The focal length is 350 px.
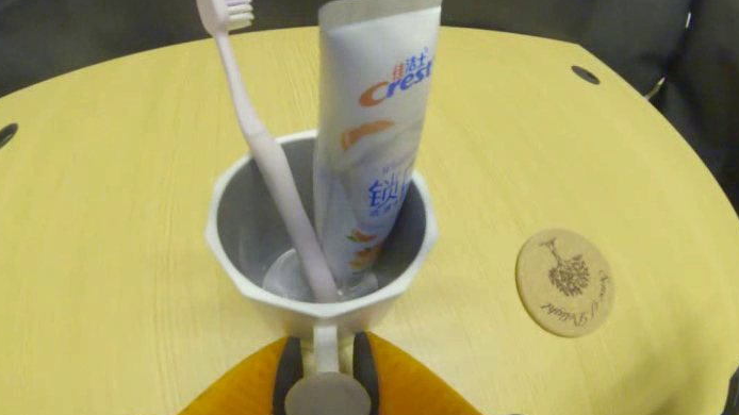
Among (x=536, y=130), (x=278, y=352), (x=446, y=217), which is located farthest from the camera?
(x=536, y=130)

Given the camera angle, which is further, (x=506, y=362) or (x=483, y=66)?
(x=483, y=66)

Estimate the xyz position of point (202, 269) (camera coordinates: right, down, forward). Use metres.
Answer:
(-0.107, 0.047, 0.200)

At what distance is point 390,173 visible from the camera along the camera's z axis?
0.108 metres

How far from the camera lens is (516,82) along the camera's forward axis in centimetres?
41.3

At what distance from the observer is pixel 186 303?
7.22 inches

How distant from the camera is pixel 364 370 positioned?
11.1 centimetres

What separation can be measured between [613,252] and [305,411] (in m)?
0.305

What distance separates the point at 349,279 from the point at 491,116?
28.5 centimetres

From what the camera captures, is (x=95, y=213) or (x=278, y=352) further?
(x=95, y=213)

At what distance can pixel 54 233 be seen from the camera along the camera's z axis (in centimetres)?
18.9

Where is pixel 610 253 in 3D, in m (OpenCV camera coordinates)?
(0.227, 0.048, 0.257)

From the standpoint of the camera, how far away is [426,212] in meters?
0.123

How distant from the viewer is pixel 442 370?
0.186m

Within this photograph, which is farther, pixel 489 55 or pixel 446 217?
pixel 489 55

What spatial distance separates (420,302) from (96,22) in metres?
0.580

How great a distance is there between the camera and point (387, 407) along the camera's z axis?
0.088m

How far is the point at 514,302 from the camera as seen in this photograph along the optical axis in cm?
22.0

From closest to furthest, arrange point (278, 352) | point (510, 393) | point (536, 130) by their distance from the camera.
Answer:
point (278, 352)
point (510, 393)
point (536, 130)

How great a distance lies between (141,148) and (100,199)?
6.9 centimetres

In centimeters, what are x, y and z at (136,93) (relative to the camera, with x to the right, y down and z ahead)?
(-26.7, -15.4, 30.9)

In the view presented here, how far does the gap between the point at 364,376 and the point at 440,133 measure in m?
0.267

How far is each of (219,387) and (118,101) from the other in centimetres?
37.8
